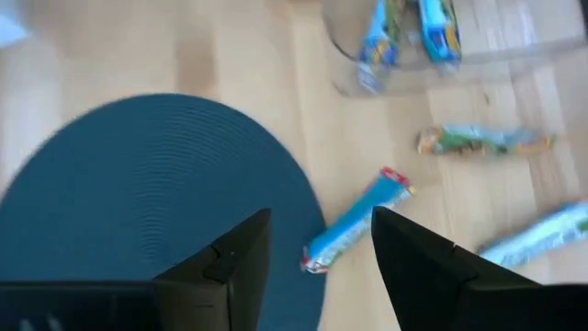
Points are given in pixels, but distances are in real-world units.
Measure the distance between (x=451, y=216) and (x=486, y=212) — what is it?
0.036 m

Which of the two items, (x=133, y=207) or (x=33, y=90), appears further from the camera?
(x=33, y=90)

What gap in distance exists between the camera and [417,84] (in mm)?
328

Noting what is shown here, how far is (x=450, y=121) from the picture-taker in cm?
32.2

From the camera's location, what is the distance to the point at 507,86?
1.057 ft

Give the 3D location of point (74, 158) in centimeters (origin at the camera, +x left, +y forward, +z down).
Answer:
(25.6, 34.0, -1.1)

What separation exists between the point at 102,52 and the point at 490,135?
1.463 ft

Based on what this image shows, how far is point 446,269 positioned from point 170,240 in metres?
0.316

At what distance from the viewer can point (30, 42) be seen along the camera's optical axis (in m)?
0.364

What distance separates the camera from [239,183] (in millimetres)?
326

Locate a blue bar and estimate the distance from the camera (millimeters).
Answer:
[356, 221], 287 millimeters

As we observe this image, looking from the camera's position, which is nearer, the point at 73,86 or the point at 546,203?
the point at 546,203

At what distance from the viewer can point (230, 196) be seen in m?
0.324

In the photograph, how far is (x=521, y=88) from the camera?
0.321m

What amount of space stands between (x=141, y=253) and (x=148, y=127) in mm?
141

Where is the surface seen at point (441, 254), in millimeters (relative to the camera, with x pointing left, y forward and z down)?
(-33, 68, 20)

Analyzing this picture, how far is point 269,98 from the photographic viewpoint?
1.107 feet

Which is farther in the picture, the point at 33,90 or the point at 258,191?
the point at 33,90
